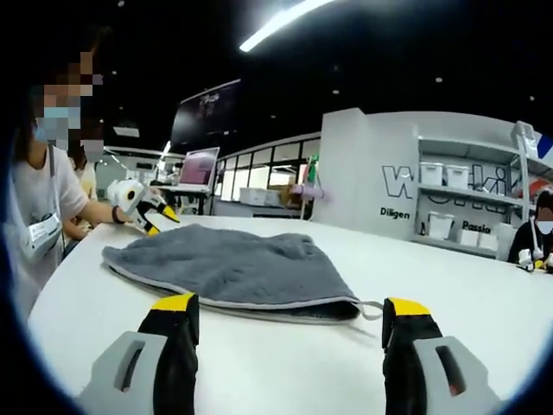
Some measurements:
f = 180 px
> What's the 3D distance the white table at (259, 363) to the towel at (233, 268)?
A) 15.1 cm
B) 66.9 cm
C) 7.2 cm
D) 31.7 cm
A
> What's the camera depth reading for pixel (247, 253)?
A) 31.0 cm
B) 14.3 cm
A
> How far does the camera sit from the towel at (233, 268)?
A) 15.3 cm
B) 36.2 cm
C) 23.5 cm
C
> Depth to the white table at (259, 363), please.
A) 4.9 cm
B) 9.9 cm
B
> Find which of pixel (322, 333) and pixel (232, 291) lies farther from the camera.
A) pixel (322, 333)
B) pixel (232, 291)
B
